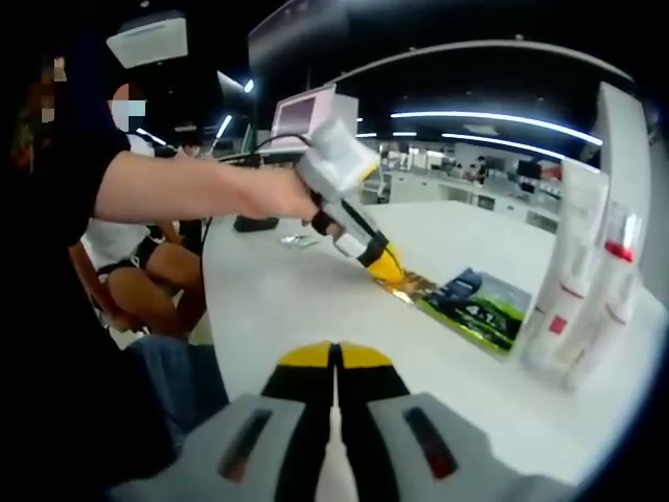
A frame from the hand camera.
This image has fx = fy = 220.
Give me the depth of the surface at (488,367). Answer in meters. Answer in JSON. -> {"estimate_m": 0.134}
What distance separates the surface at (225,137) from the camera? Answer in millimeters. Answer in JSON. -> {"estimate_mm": 4102}
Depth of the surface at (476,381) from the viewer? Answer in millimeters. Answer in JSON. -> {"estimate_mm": 125}
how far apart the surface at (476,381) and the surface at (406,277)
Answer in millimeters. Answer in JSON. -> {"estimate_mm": 171}
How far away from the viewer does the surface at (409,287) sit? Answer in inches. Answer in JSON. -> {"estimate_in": 10.2}
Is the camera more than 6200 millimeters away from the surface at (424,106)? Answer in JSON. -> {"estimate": false}
